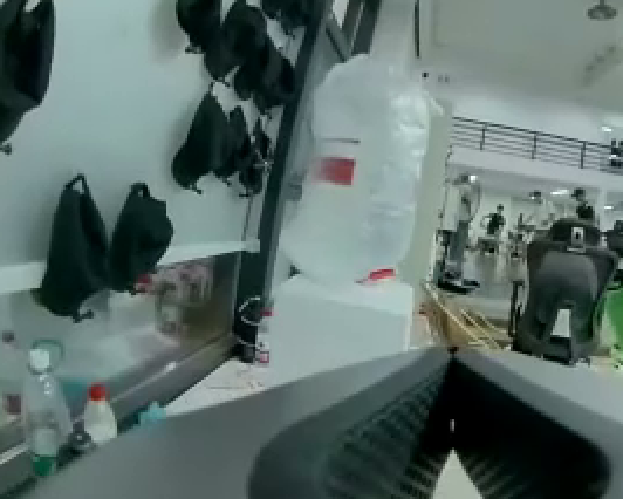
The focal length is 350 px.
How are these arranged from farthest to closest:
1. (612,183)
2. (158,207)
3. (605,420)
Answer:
1. (612,183)
2. (158,207)
3. (605,420)

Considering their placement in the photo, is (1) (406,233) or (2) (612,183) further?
(2) (612,183)

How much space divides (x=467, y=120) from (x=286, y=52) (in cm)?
406.6

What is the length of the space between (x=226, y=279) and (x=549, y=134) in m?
4.732

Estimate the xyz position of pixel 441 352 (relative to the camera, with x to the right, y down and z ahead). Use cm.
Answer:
(3.8, 3.3, 10.4)

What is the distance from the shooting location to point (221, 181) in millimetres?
1245

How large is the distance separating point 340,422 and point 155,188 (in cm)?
99.7

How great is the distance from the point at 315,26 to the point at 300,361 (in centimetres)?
131.0

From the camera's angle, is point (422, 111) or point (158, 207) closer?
point (422, 111)

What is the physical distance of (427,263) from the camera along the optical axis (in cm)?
222.0

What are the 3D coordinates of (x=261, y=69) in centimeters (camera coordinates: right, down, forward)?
(-19.6, -58.4, 112.4)

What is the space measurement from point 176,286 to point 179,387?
0.340m

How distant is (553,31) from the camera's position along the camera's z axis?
2.179m

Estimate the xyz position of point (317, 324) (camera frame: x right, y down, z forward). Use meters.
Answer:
(0.009, 0.150, 0.740)

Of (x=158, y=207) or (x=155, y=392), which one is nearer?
(x=158, y=207)

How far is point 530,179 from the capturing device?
4256mm

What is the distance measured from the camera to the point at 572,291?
60.89 inches

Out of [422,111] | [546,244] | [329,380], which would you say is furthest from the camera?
[546,244]

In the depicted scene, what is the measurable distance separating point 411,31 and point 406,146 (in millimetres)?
2282

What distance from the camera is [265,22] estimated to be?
3.252 ft

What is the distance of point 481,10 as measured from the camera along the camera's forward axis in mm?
2294

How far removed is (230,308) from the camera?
60.33 inches

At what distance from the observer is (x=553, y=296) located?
1593mm
